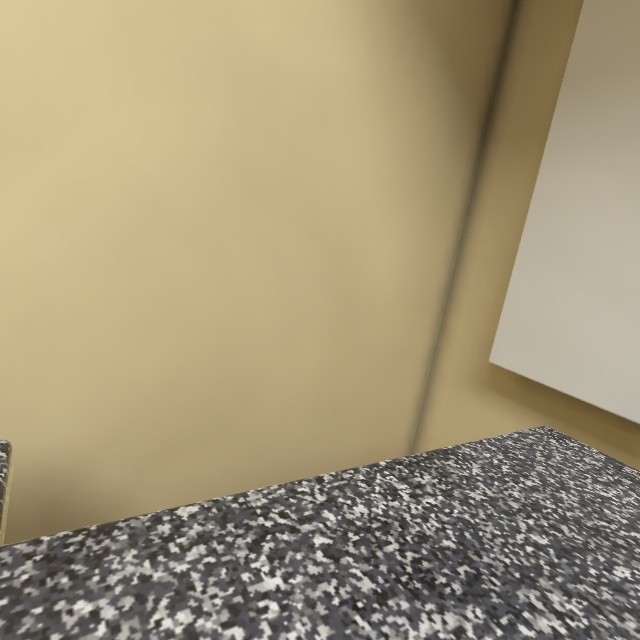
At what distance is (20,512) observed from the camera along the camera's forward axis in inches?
21.21

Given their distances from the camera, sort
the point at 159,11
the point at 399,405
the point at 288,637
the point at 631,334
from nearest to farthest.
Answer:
the point at 288,637, the point at 159,11, the point at 631,334, the point at 399,405

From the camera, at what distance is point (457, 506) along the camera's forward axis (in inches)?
14.25

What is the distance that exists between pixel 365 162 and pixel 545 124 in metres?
0.312

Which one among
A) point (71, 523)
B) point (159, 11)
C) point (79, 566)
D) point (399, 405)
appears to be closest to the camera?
point (79, 566)

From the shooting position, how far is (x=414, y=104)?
0.688m

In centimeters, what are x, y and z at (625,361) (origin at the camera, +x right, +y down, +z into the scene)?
(38.9, 5.3, 53.3)

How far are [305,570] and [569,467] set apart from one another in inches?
13.75

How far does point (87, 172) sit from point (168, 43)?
0.580 ft

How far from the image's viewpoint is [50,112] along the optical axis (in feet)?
1.463

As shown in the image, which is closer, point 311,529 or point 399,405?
point 311,529

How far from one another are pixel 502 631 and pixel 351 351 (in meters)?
0.532

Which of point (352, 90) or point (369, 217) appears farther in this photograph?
point (369, 217)

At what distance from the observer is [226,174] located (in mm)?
560

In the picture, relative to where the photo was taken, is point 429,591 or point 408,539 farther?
point 408,539

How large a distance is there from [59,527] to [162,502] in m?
0.134

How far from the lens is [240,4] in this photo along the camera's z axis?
0.513m

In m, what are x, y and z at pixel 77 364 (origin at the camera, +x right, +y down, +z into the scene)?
(-0.305, 0.056, 0.527)

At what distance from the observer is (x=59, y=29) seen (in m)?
0.432

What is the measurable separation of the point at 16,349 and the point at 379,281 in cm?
54.1

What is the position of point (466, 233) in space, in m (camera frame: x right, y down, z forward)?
(0.288, -0.170, 0.822)

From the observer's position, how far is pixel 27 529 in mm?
549

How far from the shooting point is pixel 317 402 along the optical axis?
752 mm
